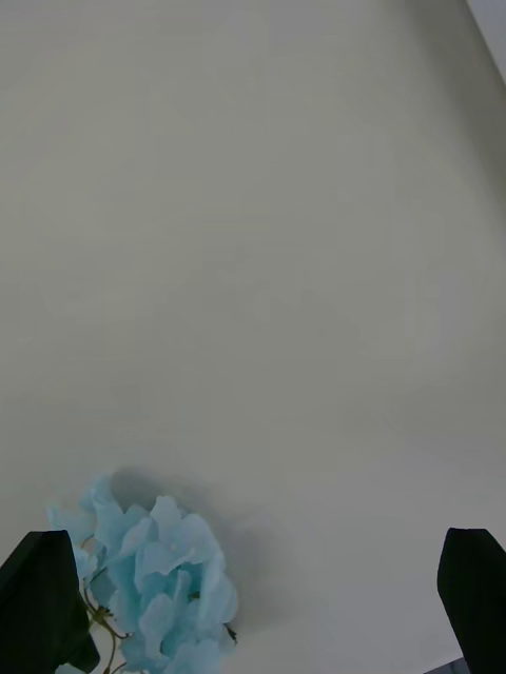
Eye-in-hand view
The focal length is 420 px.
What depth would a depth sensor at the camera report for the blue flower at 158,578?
About 257mm.
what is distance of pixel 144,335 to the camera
Looks like 277mm.
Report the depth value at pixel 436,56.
Depth: 230mm.
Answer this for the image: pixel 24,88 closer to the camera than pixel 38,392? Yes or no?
yes
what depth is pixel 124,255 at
The camera is 264mm from pixel 124,255.
